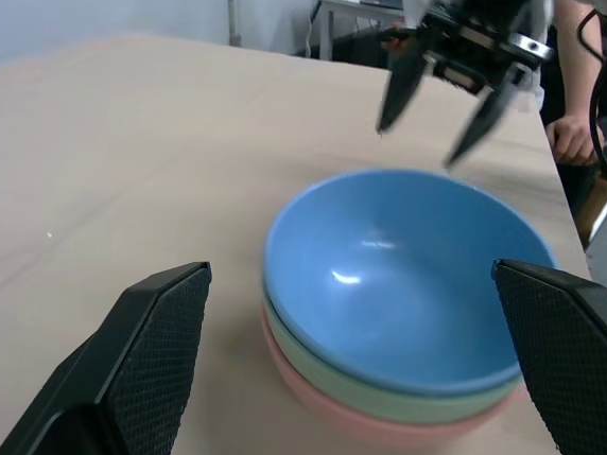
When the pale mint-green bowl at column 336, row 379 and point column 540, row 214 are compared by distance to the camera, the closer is the pale mint-green bowl at column 336, row 379.
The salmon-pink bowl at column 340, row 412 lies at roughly 16 cm from the camera.
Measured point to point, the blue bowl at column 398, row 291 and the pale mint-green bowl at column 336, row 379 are 10 cm apart.
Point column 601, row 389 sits 6 cm from the camera.
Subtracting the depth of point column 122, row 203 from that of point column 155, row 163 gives 6 cm.
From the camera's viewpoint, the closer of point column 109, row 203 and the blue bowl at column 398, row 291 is the blue bowl at column 398, row 291.
